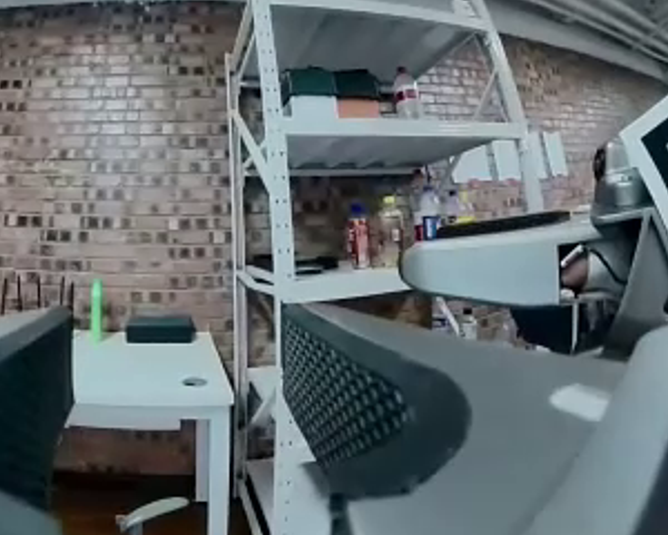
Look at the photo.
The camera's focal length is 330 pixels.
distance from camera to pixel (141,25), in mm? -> around 1105 mm
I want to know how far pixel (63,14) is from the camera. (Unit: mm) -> around 911 mm
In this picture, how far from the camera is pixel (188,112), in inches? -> around 49.2 in
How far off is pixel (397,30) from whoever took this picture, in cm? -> around 109.3 cm
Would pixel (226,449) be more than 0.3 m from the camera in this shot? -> yes
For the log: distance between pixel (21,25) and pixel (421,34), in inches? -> around 73.6 in
